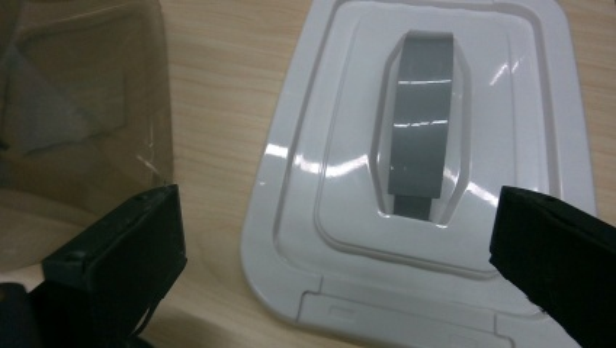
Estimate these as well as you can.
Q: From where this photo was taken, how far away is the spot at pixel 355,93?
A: 0.203 m
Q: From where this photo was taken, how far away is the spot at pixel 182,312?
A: 0.159 m
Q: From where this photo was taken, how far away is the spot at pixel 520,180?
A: 0.169 m
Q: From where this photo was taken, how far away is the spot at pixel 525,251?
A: 0.077 m
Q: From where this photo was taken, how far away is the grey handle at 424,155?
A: 0.145 m
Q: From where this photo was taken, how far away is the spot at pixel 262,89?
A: 0.211 m
